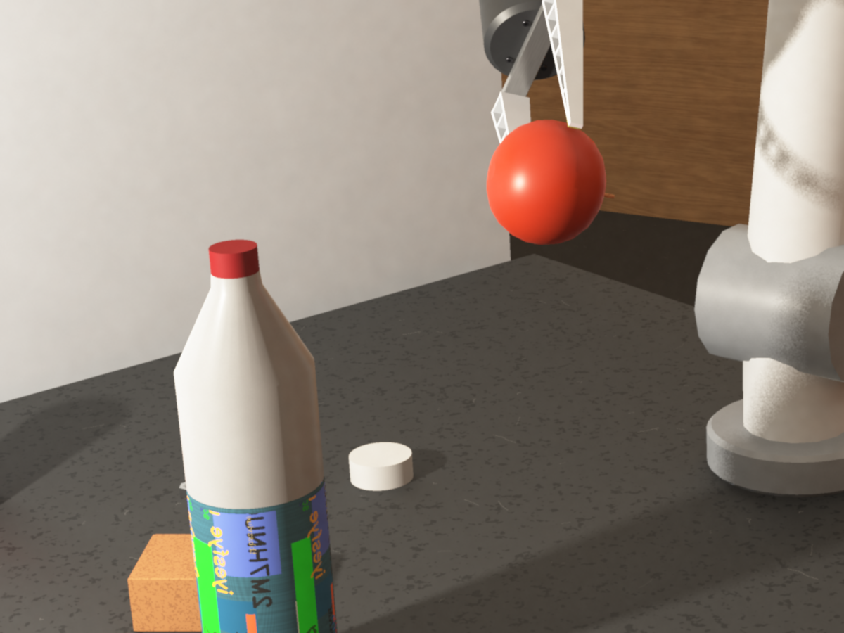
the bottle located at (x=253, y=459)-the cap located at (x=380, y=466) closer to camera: The bottle
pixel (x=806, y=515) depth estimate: 155 cm
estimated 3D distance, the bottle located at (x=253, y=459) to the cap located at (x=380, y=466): 41 cm
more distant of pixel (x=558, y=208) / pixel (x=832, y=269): Pixel (x=832, y=269)
